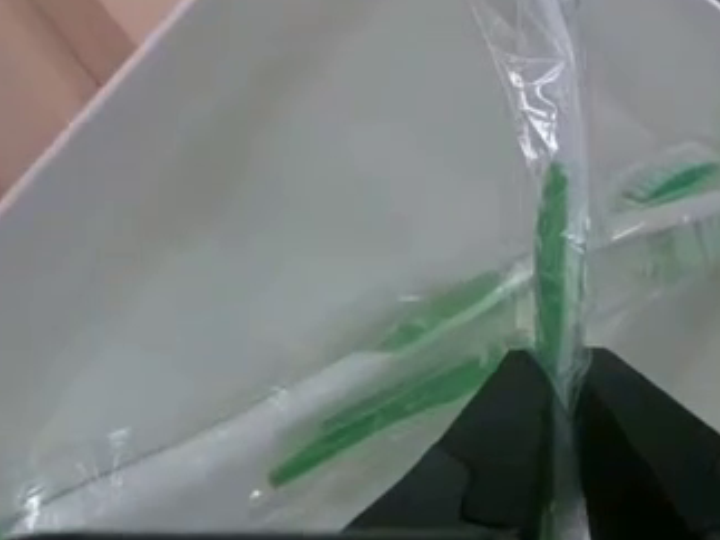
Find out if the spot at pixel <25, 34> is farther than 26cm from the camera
nope
